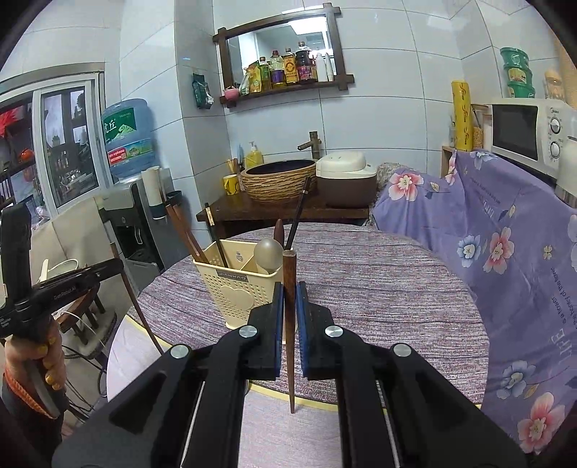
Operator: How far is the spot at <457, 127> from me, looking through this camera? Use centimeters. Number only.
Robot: 75.5
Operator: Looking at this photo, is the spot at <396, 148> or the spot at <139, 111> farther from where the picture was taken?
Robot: spot at <396, 148>
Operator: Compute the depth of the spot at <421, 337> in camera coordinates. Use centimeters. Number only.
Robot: 28.5
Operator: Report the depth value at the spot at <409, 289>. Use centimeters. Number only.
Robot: 39.1
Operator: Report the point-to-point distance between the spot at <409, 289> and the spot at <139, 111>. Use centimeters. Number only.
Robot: 124.6
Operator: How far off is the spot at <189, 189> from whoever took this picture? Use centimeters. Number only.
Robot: 104.1
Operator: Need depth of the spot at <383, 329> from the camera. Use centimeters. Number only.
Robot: 32.5
